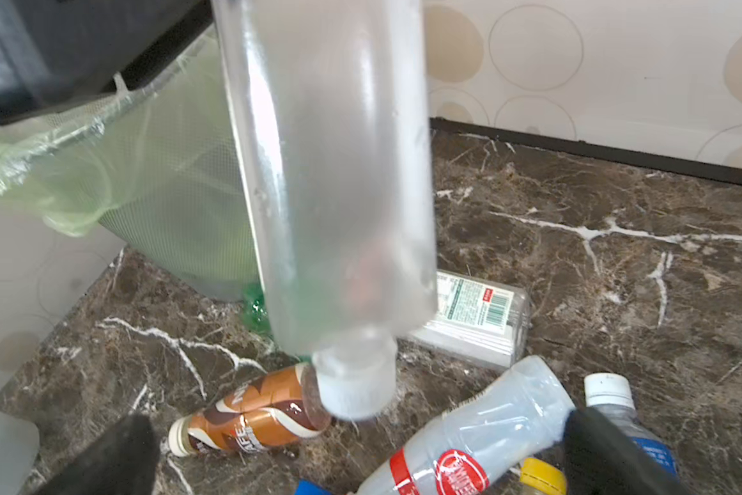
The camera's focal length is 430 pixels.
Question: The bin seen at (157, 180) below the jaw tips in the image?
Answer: No.

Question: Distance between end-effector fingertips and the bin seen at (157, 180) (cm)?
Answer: ~32.5 cm.

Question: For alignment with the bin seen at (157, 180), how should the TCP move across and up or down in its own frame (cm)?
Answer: 17.3 cm left, then 6.9 cm down.

